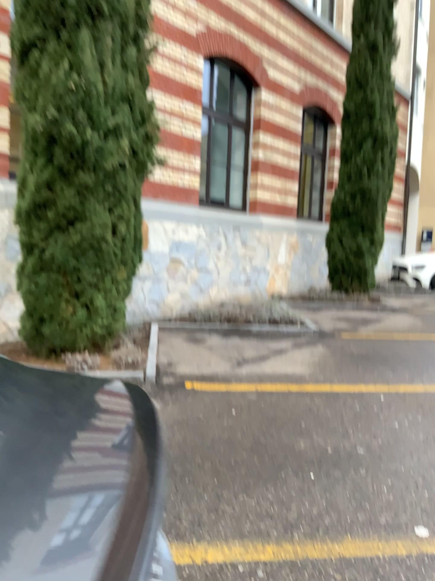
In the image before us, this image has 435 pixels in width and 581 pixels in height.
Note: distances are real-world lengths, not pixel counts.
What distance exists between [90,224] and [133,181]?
24.6 inches

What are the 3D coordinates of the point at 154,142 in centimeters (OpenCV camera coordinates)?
(-62, -140, 484)

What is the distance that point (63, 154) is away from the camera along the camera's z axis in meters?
4.22

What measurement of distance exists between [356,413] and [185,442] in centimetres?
140

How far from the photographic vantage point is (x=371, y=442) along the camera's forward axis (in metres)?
3.21

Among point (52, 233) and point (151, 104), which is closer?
point (52, 233)

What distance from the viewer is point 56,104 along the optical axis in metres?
4.13

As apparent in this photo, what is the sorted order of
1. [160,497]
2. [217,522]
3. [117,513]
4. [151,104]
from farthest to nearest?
[151,104] > [217,522] > [160,497] > [117,513]

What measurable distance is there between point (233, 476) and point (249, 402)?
3.93 ft

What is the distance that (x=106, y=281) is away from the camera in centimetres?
459

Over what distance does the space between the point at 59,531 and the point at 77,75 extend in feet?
13.6

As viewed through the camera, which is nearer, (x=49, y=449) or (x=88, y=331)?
(x=49, y=449)

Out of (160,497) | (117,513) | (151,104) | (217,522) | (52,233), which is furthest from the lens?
(151,104)

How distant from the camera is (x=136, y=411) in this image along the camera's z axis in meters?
1.01

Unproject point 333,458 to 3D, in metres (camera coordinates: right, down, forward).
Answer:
(0.72, 1.07, 2.98)

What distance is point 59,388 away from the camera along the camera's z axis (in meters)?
1.10

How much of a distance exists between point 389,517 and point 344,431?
100 cm

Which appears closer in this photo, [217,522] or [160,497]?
[160,497]

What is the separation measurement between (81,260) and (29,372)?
334cm

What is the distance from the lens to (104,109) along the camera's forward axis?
13.8 feet

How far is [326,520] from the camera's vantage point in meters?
2.36

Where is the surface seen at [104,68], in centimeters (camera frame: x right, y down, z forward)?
(-98, -188, 423)

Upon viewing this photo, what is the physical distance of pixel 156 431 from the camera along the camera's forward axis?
96cm
